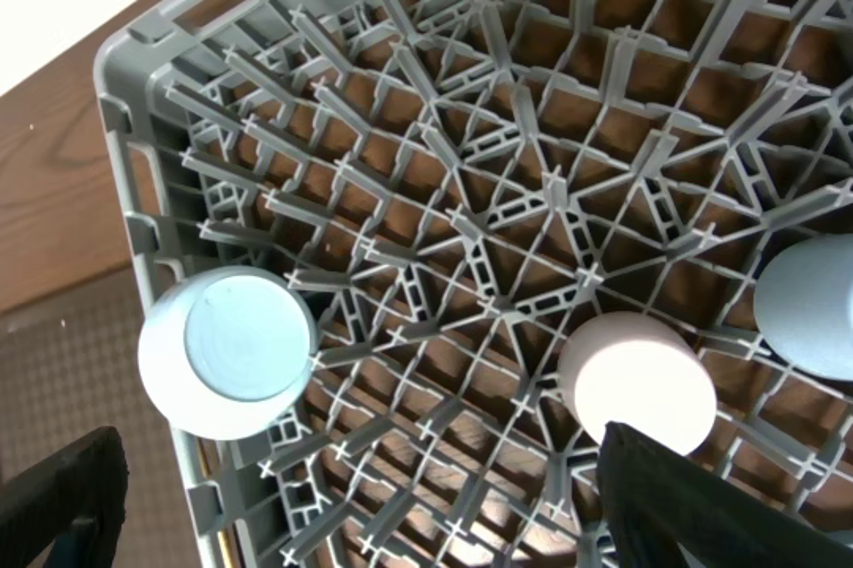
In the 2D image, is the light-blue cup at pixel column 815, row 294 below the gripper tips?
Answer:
No.
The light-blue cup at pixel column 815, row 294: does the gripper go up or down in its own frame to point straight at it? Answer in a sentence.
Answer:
To aim directly at the light-blue cup at pixel column 815, row 294, the end effector must shift, in its own frame, down.
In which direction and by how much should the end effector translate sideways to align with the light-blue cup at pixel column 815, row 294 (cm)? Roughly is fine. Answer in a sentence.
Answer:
The left/right displacement of the light-blue cup at pixel column 815, row 294 relative to the tool tip is 20 centimeters right.
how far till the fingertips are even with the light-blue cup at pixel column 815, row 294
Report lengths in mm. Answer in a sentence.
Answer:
The axial distance from the jaws to the light-blue cup at pixel column 815, row 294 is 133 millimeters.
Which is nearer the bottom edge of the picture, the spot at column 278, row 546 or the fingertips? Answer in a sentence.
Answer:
The spot at column 278, row 546 is nearer the bottom of the picture than the fingertips.
